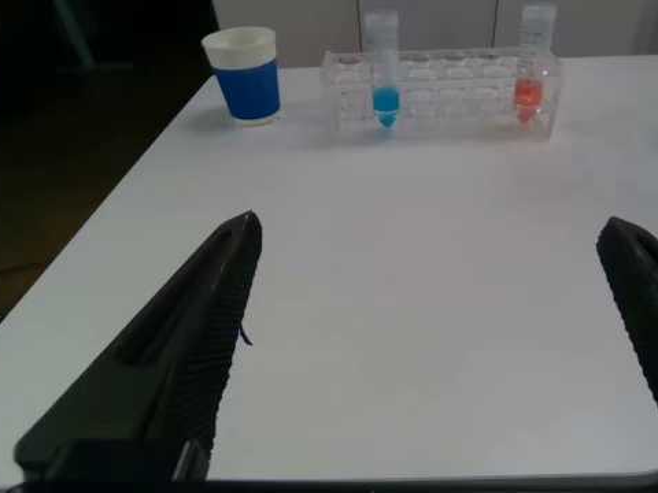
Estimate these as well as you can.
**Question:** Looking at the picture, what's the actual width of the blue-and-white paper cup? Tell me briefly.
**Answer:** Something like 6 centimeters.

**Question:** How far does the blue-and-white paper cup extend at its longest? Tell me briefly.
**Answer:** My estimate is 10 centimeters.

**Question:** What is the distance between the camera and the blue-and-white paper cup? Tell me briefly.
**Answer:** 45 centimeters or so.

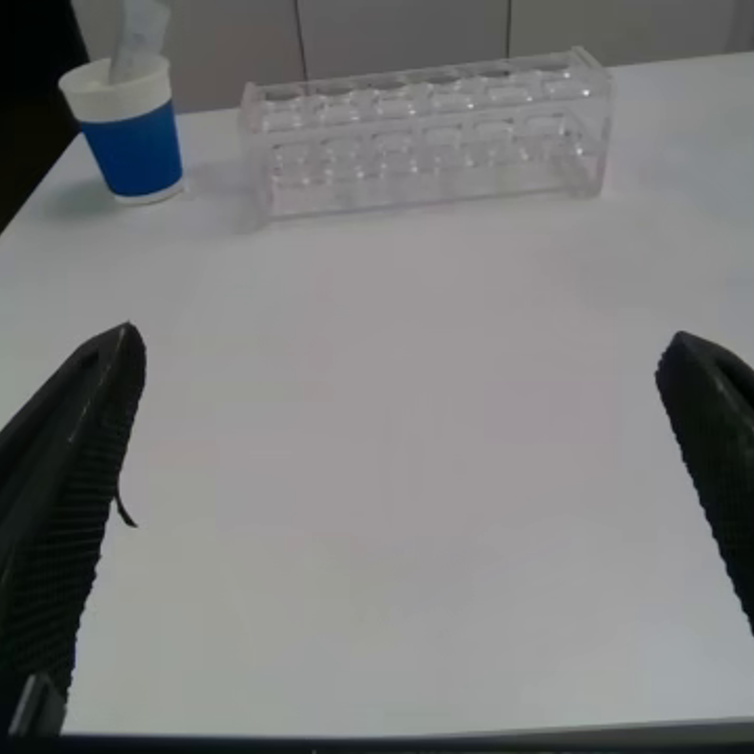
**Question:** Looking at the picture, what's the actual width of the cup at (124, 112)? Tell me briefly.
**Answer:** Something like 6 centimeters.

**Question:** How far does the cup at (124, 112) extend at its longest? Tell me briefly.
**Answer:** My estimate is 9 centimeters.

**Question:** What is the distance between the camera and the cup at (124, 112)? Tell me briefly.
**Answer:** 47 centimeters or so.

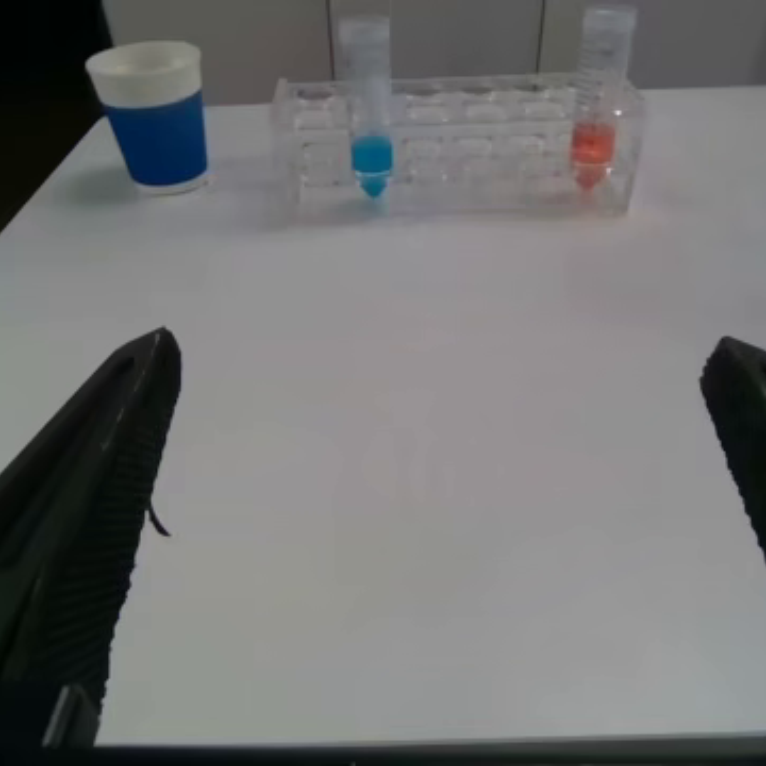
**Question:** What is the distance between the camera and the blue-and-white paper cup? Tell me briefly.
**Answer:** 45 centimeters or so.

